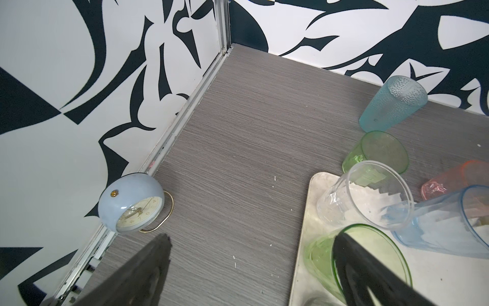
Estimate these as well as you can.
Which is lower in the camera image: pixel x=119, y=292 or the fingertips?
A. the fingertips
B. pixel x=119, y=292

B. pixel x=119, y=292

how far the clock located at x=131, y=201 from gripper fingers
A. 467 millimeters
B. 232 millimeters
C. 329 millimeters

B. 232 millimeters

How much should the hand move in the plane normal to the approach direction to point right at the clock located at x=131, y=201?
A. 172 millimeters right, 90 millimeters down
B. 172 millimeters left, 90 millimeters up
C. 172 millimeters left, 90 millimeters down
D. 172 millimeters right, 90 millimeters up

C. 172 millimeters left, 90 millimeters down

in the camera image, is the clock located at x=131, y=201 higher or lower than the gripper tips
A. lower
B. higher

B. higher

